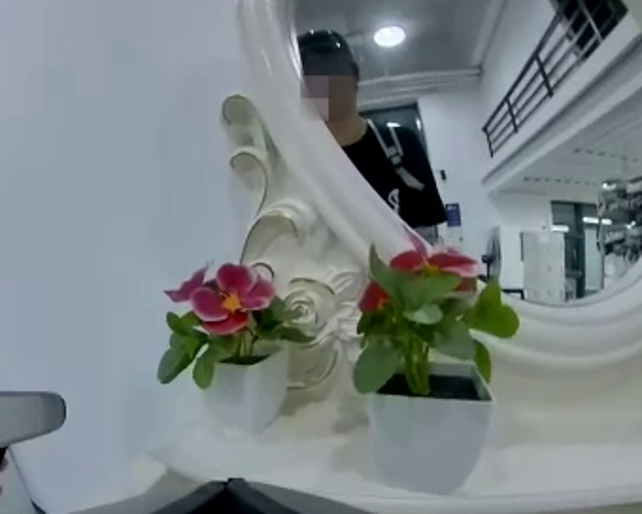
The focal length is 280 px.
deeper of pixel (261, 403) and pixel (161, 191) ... Pixel (161, 191)
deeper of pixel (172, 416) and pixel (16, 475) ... Pixel (16, 475)
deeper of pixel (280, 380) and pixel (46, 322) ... Pixel (46, 322)
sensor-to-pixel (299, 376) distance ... 267 millimeters
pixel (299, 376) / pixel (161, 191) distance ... 292 millimeters
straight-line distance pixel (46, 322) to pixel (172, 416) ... 366 millimeters
